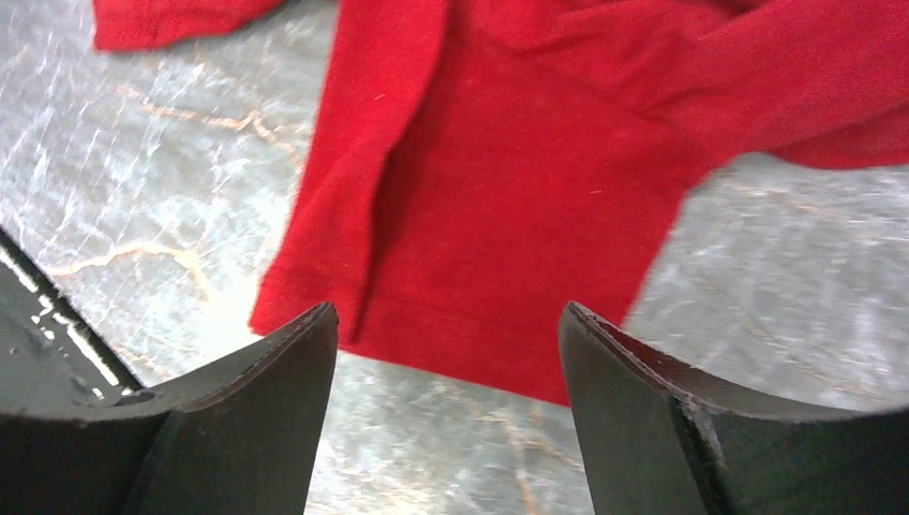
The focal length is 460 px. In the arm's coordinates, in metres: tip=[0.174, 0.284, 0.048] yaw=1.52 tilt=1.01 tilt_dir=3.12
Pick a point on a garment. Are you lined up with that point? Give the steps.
Garment: at (528, 122)
Where the gripper would land if lowered straight down: (453, 312)
Offset right in the image: about 0.030 m
Offset up in the image: about 0.075 m
Image right, in the arm's axes = (cos(yaw), sin(yaw)) = (cos(1.52), sin(1.52)) = (0.051, 0.999)
Image up, in the arm's axes = (-sin(yaw), cos(yaw)) = (-0.999, 0.051)
Move = offset right * image right + offset up * image up = 0.030 * (0.051, 0.999) + 0.075 * (-0.999, 0.051) = (-0.073, 0.034) m
Target = tip + move = (0.174, 0.284) + (-0.073, 0.034) = (0.101, 0.318) m
Length of the move = sqrt((-0.073)^2 + 0.034^2) = 0.081 m
Lined up (within 0.02 m)? 0.081 >= 0.02, so no
